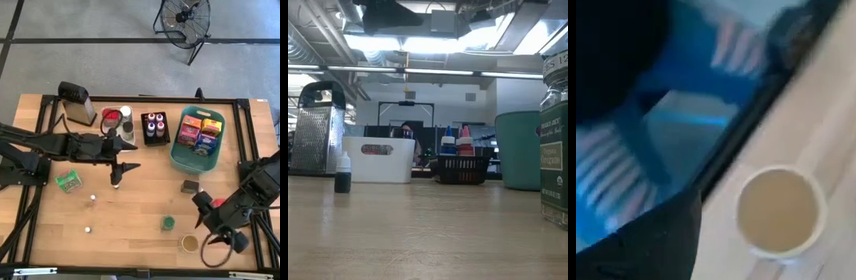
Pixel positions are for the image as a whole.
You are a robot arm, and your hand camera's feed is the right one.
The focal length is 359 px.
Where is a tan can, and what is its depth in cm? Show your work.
Pixel: (781, 209)
Endpoints: (735, 212), (829, 212)
Size in the image = 829 − 735 = 94 px
Actual size ≈ 5.8 cm
Distance from the camera = focal length × actual size / size in the image = 359 × 5.8 / 94 = 22.2 cm
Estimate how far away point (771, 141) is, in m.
0.360
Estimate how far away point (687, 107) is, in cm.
126.7
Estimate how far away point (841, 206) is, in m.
0.326
